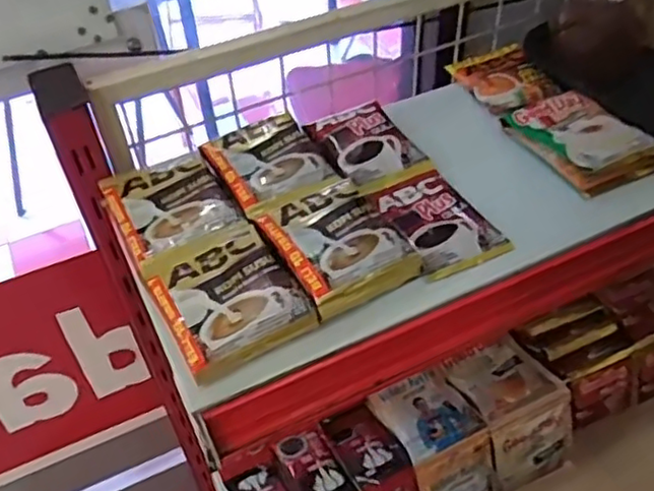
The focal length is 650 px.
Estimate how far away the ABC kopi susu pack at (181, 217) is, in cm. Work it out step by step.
Endpoints: (115, 230), (220, 180)
Actual span: about 9.1 cm
Apparent span = sqrt((220 - 115)^2 + (230 - 180)^2) = 116 px
Depth = focal length * actual span / apparent span = 650 * 9.1 / 116 = 51.0 cm
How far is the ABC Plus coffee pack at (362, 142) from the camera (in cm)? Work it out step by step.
Endpoints: (308, 129), (432, 167)
Actual span: about 11.0 cm
Apparent span = sqrt((432 - 308)^2 + (167 - 129)^2) = 130 px
Depth = focal length * actual span / apparent span = 650 * 11.0 / 130 = 55.0 cm
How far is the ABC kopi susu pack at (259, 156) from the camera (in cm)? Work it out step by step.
Endpoints: (225, 183), (317, 144)
Actual span: about 8.2 cm
Apparent span = sqrt((317 - 225)^2 + (183 - 144)^2) = 100 px
Depth = focal length * actual span / apparent span = 650 * 8.2 / 100 = 53.3 cm
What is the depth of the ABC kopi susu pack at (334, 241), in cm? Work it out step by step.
Endpoints: (249, 212), (419, 274)
Actual span: about 13.1 cm
Apparent span = sqrt((419 - 249)^2 + (274 - 212)^2) = 181 px
Depth = focal length * actual span / apparent span = 650 * 13.1 / 181 = 47.0 cm
